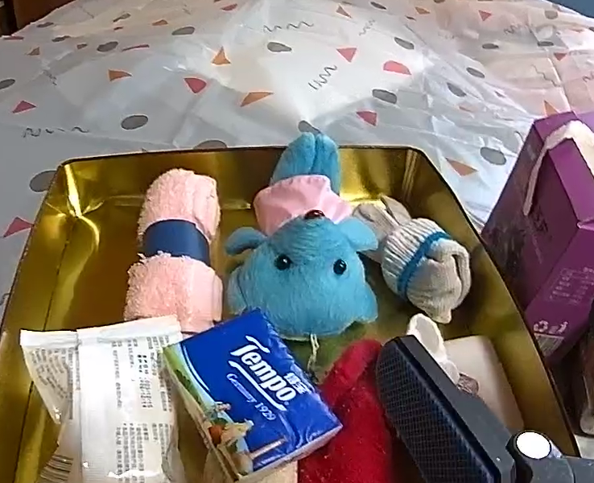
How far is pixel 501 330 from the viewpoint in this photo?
0.280 m

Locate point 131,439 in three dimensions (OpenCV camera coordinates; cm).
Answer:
(-7.0, 9.1, 20.2)

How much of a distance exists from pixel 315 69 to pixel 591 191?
1.280 feet

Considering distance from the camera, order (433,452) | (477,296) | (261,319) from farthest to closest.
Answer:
(477,296)
(261,319)
(433,452)

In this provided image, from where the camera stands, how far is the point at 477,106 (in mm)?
591

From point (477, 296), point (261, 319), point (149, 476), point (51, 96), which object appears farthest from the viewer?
point (51, 96)

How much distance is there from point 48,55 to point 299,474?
613mm

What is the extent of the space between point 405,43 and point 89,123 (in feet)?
1.462

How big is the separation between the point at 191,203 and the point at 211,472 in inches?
6.82

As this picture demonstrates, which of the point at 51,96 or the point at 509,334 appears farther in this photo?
the point at 51,96

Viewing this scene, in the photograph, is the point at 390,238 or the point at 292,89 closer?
the point at 390,238

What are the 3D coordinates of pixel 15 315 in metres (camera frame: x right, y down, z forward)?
(-0.148, 0.044, 0.232)

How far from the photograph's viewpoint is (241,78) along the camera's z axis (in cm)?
53.0

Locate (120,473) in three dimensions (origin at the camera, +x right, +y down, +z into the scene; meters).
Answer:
(-0.071, 0.105, 0.192)

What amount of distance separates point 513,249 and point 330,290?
0.428ft

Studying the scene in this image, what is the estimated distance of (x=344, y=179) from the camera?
38.6 centimetres

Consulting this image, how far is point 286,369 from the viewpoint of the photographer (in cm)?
22.1

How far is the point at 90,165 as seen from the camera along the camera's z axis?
1.105 ft

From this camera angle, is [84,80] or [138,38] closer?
[84,80]

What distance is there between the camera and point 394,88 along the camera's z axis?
573mm

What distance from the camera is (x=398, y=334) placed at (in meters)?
0.309

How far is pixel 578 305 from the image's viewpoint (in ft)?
0.868

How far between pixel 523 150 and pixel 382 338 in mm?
155
